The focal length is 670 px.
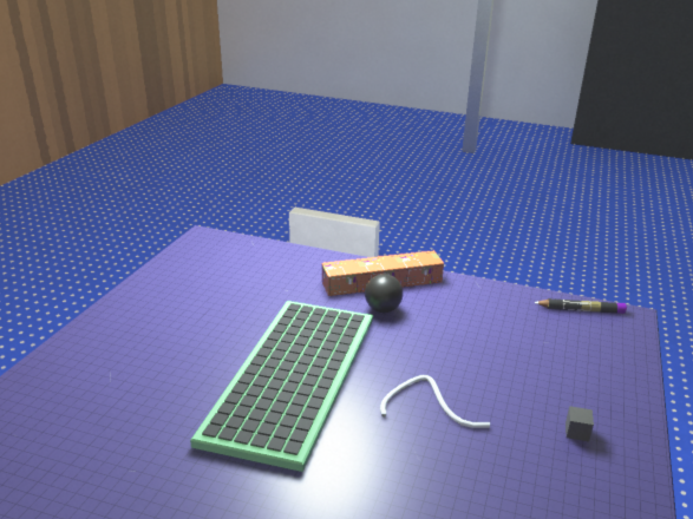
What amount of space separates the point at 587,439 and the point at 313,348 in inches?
14.01

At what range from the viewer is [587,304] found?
0.995 meters

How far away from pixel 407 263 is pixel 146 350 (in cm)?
40.7

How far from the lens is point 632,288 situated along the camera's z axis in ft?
8.126

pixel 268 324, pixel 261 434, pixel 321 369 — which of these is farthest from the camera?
pixel 268 324

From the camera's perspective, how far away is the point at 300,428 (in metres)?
0.751

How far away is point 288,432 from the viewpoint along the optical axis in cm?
74.5

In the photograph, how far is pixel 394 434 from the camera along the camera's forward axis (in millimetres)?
767

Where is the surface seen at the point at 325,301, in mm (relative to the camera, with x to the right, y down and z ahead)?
(-32, 64, 1018)

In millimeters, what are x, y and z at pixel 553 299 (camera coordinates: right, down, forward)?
(313, 60, 1005)

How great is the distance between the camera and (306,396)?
2.618 ft

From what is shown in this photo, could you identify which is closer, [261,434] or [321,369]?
[261,434]

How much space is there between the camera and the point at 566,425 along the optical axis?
778 millimetres

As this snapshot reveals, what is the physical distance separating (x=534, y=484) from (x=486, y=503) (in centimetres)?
6.1

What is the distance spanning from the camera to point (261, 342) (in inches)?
35.38

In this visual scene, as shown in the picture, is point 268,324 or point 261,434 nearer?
point 261,434

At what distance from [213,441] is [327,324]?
25.4 cm
